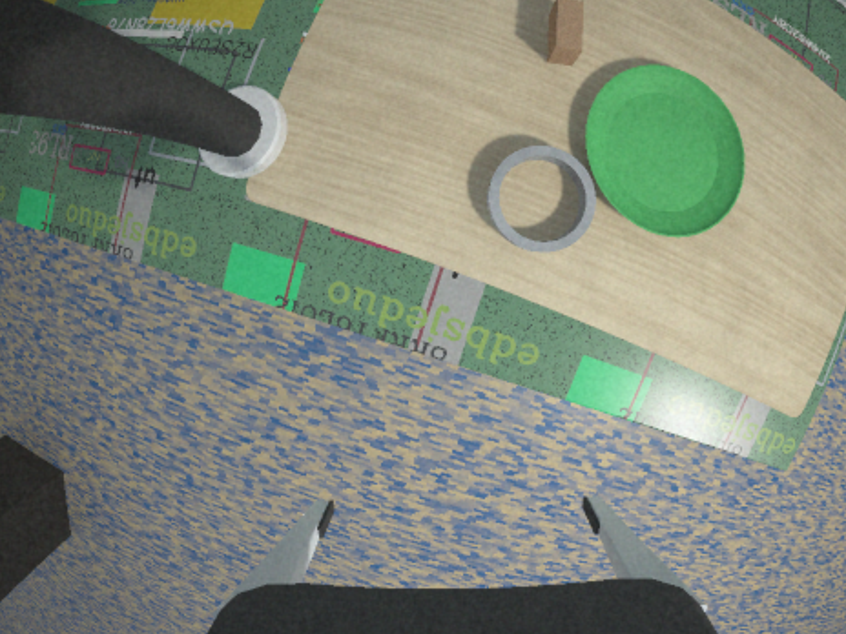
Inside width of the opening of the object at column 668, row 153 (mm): 165 mm
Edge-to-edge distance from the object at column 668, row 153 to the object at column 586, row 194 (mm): 5 mm
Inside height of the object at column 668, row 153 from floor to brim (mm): 14 mm
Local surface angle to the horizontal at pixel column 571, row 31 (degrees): 0 degrees
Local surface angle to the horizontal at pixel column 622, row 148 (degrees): 0 degrees
